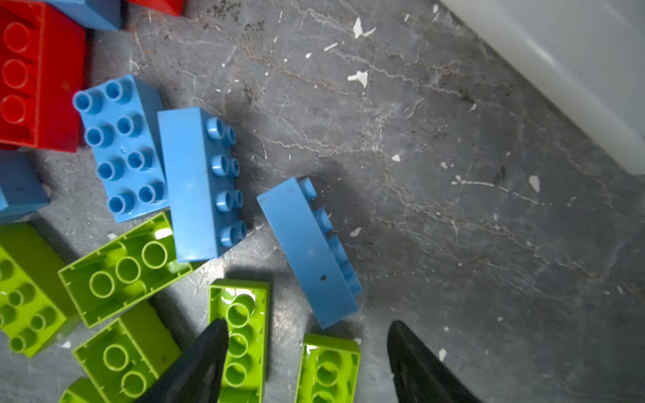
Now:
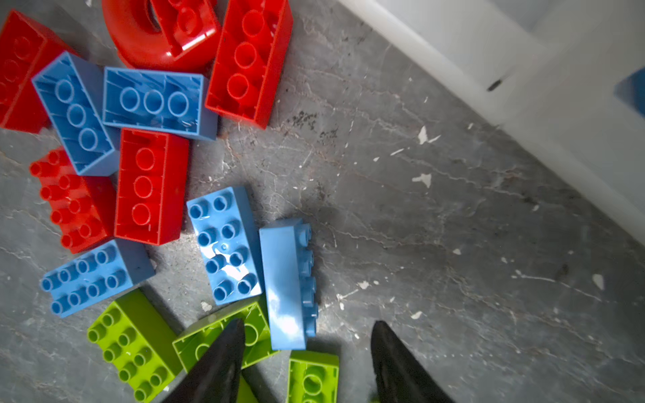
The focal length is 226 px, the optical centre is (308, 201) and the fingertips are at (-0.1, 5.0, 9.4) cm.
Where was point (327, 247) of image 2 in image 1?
[256, 159]
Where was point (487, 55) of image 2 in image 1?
out of view
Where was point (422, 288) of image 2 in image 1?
[360, 201]
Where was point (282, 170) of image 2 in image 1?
[202, 69]
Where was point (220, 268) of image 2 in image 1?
[117, 174]
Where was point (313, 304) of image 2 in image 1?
[231, 213]
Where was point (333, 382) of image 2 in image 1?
[262, 312]
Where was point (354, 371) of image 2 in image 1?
[290, 301]
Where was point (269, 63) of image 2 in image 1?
out of view
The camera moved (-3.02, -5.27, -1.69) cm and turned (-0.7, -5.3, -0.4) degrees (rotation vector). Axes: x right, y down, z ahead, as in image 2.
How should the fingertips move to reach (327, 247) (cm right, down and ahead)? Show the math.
In image 1: (256, 159)
Lens distortion: small
Without the rotation = (256, 159) rotated by (0.7, 5.3, 0.4) degrees = (278, 157)
Disparity in y = 157 − 247 = -90 px
Pixels from centre = 157 − 201 = -44 px
Depth = (focal length × move down − pixels from centre × move ahead) / disparity = (226 × (-5.27) − (-44) × (-1.69)) / (-90) = (-1191.02 − 74.36) / (-90) = -1265.38 / (-90) = 14.1 cm
Right of the camera ≈ 1.1 cm
Down from the camera ≈ 2.6 cm
From the fingertips = (right, down, depth) − fingertips = (1.1, 2.6, 14.1) − (-0.1, 5.0, 9.4) = (1.2, -2.4, 4.7) cm
Would closing now pinch that exact spot? no
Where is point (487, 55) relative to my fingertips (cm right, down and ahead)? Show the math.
In image 1: out of view, so can't triangulate
Estimated depth ≈ 9.4 cm
Right of the camera ≈ 7.5 cm
Down from the camera ≈ -5.7 cm
From the fingertips = (right, down, depth) − fingertips = (7.5, -5.7, 9.4) − (-0.1, 5.0, 9.4) = (7.6, -10.7, 0.0) cm
Would closing now pinch that exact spot? no
